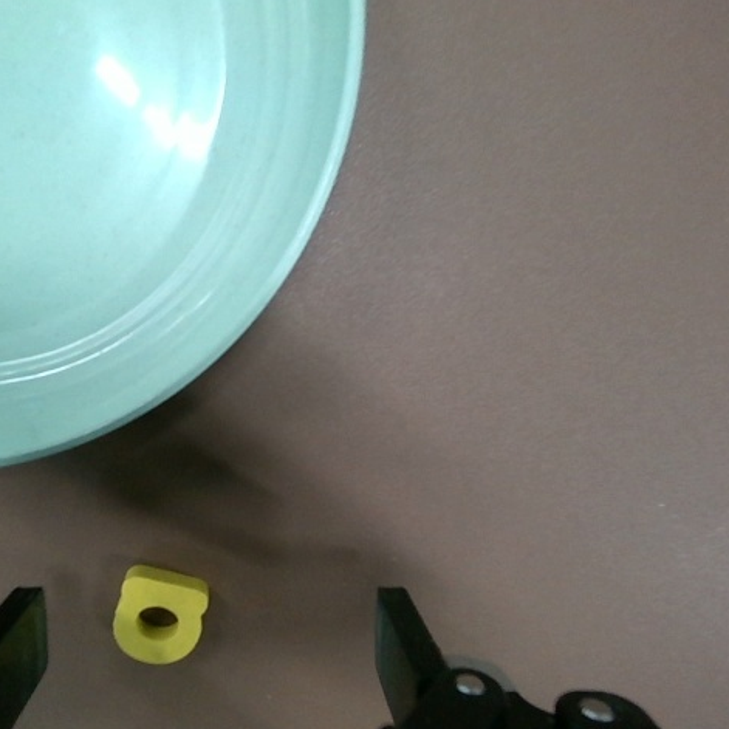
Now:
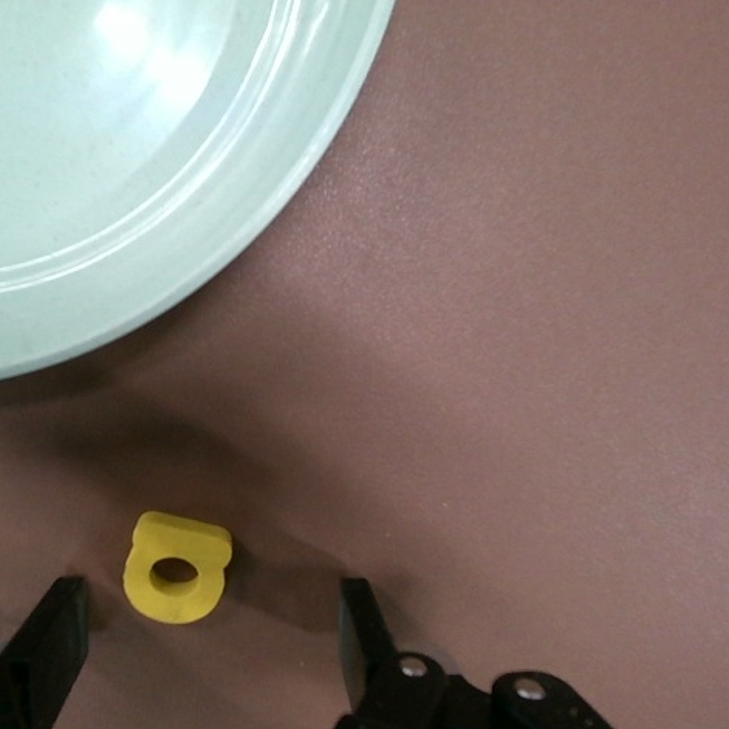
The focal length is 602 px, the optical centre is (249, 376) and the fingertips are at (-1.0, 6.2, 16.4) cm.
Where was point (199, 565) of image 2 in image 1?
[179, 613]
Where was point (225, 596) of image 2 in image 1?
[202, 639]
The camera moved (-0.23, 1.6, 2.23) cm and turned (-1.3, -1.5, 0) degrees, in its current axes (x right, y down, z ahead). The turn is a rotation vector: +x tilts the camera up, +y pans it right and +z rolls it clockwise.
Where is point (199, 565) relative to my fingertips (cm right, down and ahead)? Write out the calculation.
In image 1: (179, 613)
Lens distortion: small
With the camera's turn undone = (179, 613) rotated by (1.3, 1.5, 0) degrees = (195, 597)
Disparity in y = 597 - 565 = 32 px
Pixels from centre = 597 - 376 = 221 px
Depth = (focal length × move down - pixels from centre × move ahead) / disparity = (602 × 1.6 - 221 × 2.23) / 32 = (963.2 - 492.83) / 32 = 470.37 / 32 = 14.7 cm
Right of the camera = (x - centre x) × depth / focal length = (199 - 249) × 14.7 / 602 = -1.2 cm
Down from the camera = (y - centre y) × depth / focal length = (565 - 376) × 14.7 / 602 = 4.6 cm
Offset = (right, down, depth) - fingertips = (-1.2, 4.6, 14.7) - (-1.0, 6.2, 16.4) = (-0.2, -1.6, -1.7) cm
Between the fingers? maybe
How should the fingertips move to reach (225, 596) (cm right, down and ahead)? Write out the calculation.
In image 1: (202, 639)
Lens distortion: small
With the camera's turn undone = (202, 639) rotated by (1.3, 1.5, 0) degrees = (218, 622)
Disparity in y = 622 - 596 = 26 px
Pixels from centre = 622 - 376 = 246 px
Depth = (focal length × move down - pixels from centre × move ahead) / disparity = (602 × 1.6 - 246 × 2.23) / 26 = (963.2 - 548.58) / 26 = 414.62 / 26 = 15.9 cm
Right of the camera = (x - centre x) × depth / focal length = (225 - 249) × 15.9 / 602 = -0.6 cm
Down from the camera = (y - centre y) × depth / focal length = (596 - 376) × 15.9 / 602 = 5.8 cm
Offset = (right, down, depth) - fingertips = (-0.6, 5.8, 15.9) - (-1.0, 6.2, 16.4) = (0.4, -0.4, -0.5) cm
Between the fingers? yes
